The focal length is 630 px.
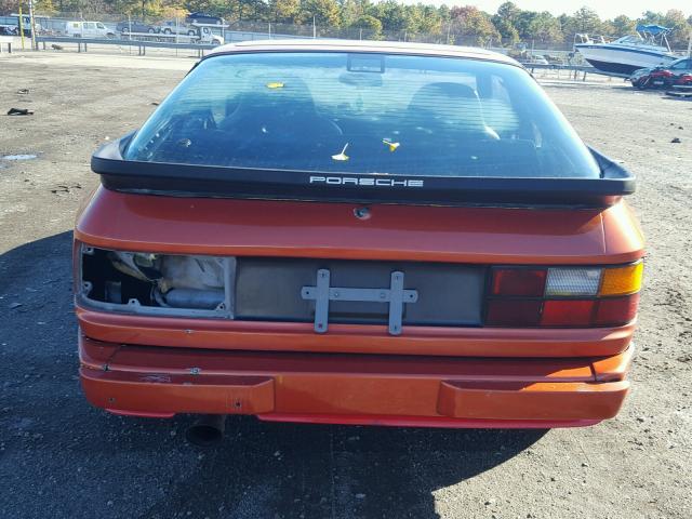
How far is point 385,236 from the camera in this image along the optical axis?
208cm

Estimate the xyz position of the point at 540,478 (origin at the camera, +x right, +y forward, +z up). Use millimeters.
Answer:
(815, 2633, -920)

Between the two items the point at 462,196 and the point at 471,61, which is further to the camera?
the point at 471,61

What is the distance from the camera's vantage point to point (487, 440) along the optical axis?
114 inches

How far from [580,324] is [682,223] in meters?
5.13

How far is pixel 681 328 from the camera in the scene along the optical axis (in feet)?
13.4

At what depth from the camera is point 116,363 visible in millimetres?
2176

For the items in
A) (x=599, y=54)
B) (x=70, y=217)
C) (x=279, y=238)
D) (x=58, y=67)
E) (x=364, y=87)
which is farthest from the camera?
(x=599, y=54)

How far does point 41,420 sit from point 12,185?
4745 millimetres

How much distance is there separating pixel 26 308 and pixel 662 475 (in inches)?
145

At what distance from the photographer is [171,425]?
9.52 feet

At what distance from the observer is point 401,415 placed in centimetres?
223

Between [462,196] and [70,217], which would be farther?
[70,217]

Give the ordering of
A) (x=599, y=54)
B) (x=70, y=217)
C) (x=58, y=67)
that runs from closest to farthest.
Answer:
(x=70, y=217), (x=58, y=67), (x=599, y=54)

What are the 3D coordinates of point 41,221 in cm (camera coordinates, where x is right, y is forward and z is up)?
(-276, 568, 35)

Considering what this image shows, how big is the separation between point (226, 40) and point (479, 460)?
1748 inches

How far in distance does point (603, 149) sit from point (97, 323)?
35.1 feet

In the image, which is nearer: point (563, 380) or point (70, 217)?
point (563, 380)

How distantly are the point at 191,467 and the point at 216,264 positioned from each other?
3.21ft

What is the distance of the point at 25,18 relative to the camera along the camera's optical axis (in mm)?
41031

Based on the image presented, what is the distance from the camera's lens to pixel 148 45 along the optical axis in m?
34.9

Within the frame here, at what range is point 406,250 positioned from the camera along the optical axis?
2070mm

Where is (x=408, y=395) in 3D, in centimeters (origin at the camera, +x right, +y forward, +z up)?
(22, 217, -47)
